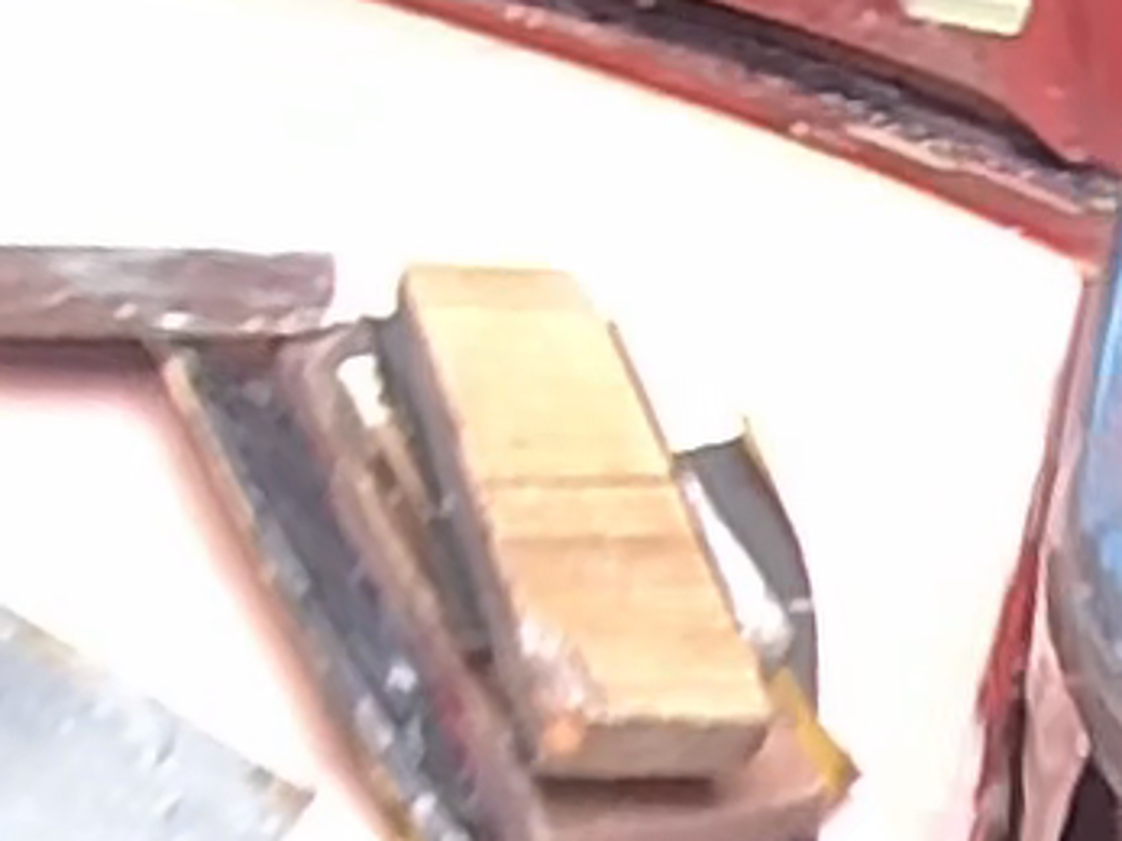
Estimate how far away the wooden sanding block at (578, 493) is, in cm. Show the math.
Edge pixels: (483, 268), (669, 779)
Actual span ≈ 12.6 cm
Span in the image = √((669 - 483)² + (779 - 268)²) = 544 px
Focal length ≈ 2100 px
Distance from the camera = focal length × actual span / span in the image = 2100 × 12.6 / 544 = 48.6 cm
